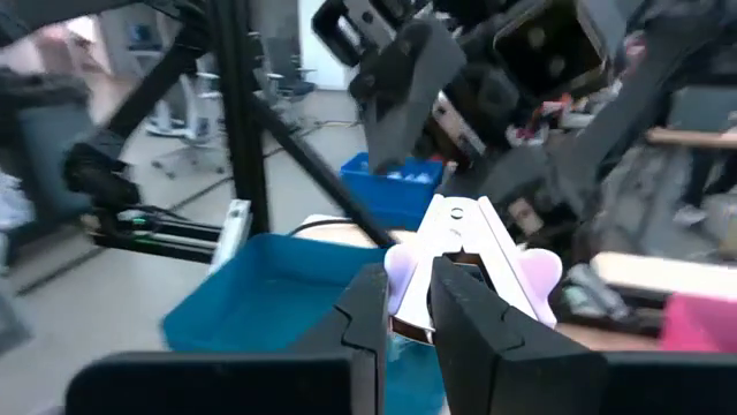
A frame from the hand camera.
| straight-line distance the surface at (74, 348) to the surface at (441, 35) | 5.7 feet. |
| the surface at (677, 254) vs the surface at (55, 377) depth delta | 2.9 feet. |
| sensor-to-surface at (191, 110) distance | 9.8 feet. |
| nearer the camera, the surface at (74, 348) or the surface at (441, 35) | The surface at (441, 35). |
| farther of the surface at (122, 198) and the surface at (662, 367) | The surface at (122, 198). |
